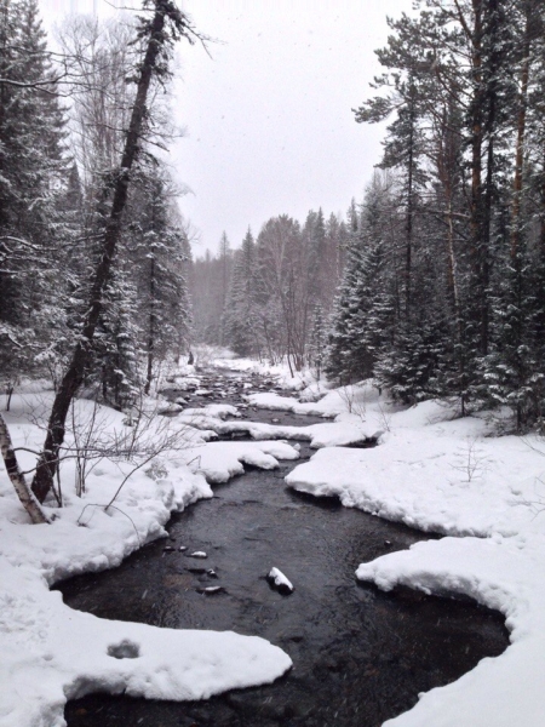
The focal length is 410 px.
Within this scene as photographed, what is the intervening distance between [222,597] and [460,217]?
1411cm

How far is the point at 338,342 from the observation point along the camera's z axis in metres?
23.0

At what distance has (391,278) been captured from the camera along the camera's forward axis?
1958 centimetres

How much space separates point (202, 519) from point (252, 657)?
4.49m

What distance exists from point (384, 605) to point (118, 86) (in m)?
18.7

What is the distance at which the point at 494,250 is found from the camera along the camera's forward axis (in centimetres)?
1335

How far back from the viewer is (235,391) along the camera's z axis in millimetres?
25656

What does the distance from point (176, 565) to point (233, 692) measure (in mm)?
2990

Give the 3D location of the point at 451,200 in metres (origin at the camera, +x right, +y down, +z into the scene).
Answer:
(6.28, -5.73, 14.45)

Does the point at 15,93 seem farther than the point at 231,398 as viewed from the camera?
No

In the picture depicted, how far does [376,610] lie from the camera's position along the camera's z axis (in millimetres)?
6008

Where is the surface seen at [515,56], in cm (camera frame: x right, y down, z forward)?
(714, -902, 1207)

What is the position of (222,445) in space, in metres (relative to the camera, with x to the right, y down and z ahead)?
(-1.63, 2.64, 13.28)

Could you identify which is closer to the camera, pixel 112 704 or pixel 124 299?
pixel 112 704

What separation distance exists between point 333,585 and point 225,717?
2.90 meters

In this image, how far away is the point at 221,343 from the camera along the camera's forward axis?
185 ft

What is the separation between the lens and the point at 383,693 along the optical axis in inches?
178

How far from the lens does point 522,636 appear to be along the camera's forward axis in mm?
4793

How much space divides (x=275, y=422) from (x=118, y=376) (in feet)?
21.8

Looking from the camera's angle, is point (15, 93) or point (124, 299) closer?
point (15, 93)

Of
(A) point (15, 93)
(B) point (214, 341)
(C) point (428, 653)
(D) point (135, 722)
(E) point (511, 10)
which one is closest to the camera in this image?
(D) point (135, 722)

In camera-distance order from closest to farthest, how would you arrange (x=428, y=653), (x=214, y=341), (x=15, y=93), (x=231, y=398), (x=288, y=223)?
(x=428, y=653), (x=15, y=93), (x=231, y=398), (x=288, y=223), (x=214, y=341)

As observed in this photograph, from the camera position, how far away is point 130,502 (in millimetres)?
8156
